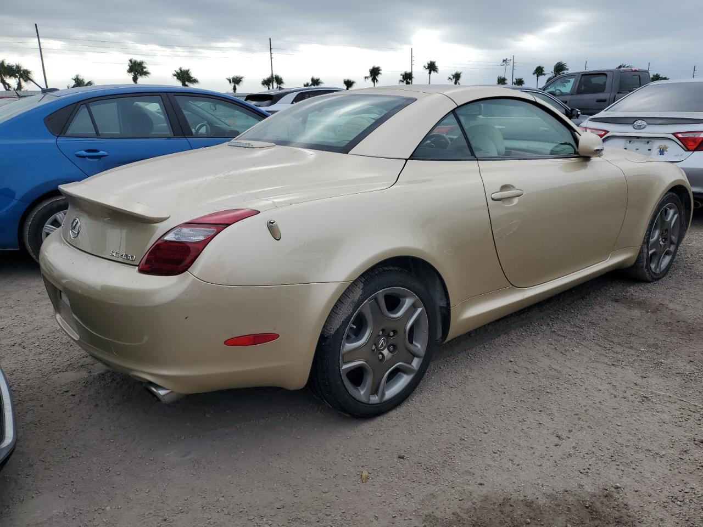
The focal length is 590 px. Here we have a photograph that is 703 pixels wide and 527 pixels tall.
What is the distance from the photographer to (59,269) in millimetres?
2453

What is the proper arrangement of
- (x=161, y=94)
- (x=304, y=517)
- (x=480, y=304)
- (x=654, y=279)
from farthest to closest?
(x=161, y=94) → (x=654, y=279) → (x=480, y=304) → (x=304, y=517)

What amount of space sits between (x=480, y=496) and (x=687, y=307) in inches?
104

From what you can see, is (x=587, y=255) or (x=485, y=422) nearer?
(x=485, y=422)

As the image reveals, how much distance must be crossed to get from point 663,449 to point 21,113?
4882 mm

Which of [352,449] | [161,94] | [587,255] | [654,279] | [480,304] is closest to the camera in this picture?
[352,449]

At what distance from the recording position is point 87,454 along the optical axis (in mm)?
2449

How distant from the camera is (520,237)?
3074mm

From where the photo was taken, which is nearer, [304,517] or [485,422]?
[304,517]

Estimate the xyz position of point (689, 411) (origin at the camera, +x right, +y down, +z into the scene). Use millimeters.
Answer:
(1568, 687, 2736)

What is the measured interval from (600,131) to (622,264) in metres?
2.50

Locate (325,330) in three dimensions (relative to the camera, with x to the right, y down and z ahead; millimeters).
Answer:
(-105, 271, 2377)

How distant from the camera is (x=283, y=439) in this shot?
2.55 m

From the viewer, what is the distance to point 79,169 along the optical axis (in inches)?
187

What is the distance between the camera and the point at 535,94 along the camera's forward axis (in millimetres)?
10234

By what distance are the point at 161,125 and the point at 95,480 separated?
368 cm

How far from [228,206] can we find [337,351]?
28.6 inches

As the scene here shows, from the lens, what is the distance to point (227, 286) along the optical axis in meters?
2.11

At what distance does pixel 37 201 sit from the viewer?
15.1 feet

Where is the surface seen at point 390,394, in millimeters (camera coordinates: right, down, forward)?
(178, 603, 2717)

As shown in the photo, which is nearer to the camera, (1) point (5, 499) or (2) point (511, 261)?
(1) point (5, 499)

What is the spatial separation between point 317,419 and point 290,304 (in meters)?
0.74

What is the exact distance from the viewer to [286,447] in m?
2.50
